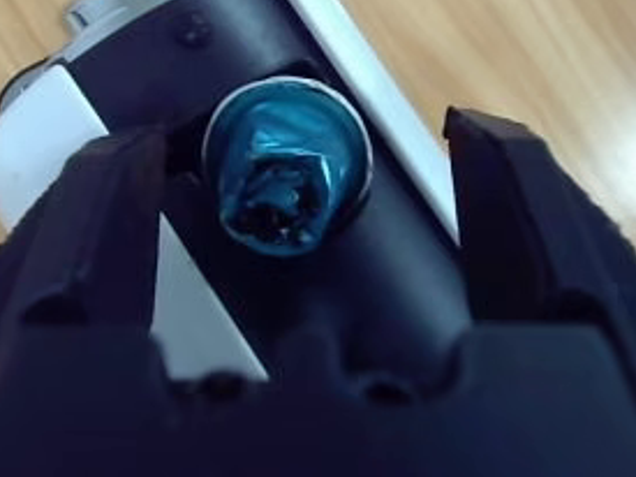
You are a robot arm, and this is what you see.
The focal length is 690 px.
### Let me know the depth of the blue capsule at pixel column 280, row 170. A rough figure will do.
about 13 cm

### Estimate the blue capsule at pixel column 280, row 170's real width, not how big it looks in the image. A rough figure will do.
about 3 cm

